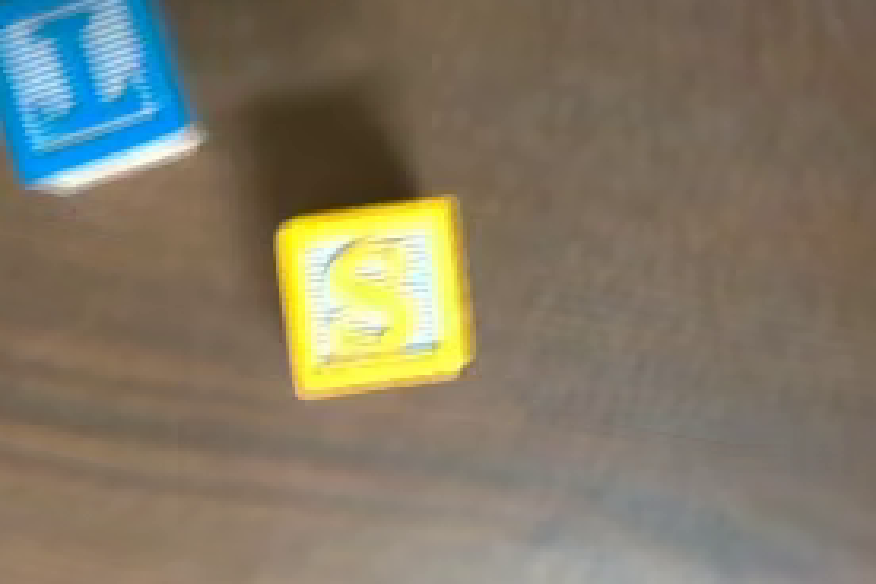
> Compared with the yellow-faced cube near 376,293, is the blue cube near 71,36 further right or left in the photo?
left
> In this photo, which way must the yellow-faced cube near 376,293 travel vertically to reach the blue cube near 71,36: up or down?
up
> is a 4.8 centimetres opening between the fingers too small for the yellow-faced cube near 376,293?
no
